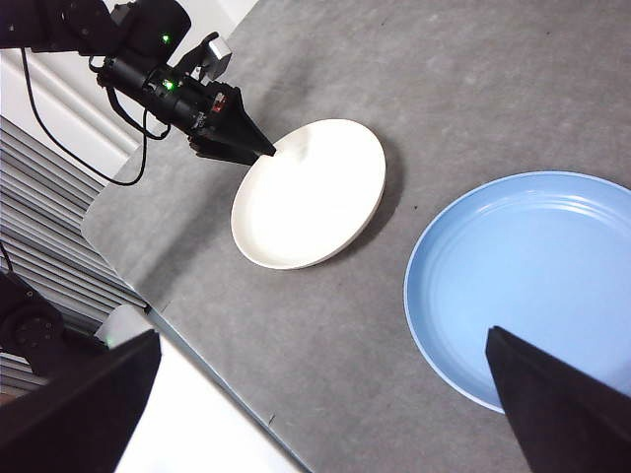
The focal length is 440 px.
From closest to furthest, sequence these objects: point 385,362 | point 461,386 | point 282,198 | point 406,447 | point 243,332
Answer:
1. point 461,386
2. point 406,447
3. point 385,362
4. point 243,332
5. point 282,198

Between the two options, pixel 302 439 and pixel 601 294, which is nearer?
pixel 601 294

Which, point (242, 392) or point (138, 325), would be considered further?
point (138, 325)

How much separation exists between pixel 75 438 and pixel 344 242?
1.187 feet

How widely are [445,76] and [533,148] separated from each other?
154mm

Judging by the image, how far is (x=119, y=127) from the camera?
1.391m

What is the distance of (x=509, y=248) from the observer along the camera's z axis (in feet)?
1.223

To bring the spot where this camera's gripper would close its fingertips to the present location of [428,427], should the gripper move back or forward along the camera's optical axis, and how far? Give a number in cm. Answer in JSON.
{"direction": "forward", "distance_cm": 22.1}

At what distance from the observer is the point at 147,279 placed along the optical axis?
1.969 ft

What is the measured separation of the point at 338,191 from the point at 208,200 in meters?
0.216

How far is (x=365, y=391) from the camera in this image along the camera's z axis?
381 millimetres

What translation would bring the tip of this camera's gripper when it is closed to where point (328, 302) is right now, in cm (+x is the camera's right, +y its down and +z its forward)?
(0.4, 3.7, 32.0)

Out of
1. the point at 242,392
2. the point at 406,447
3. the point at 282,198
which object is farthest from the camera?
the point at 282,198

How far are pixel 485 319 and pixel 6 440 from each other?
0.338 m

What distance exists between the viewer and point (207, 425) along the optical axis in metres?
0.442

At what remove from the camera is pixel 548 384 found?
0.093 m

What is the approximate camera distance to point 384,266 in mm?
431

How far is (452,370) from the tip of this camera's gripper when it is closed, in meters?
0.248

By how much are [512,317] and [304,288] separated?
0.205 metres

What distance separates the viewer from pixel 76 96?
4.181 feet

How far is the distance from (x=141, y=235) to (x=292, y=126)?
27.3cm

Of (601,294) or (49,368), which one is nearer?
(601,294)

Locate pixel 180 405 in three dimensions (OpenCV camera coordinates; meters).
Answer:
(-0.150, 0.180, 0.470)

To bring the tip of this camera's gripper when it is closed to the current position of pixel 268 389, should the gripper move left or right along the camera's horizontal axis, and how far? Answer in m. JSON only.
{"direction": "left", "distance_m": 0.053}

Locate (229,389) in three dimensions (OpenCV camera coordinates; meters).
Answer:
(-0.098, 0.161, 0.464)

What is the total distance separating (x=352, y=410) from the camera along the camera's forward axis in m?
0.379

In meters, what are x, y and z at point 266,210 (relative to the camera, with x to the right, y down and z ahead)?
(-0.069, -0.030, 0.542)
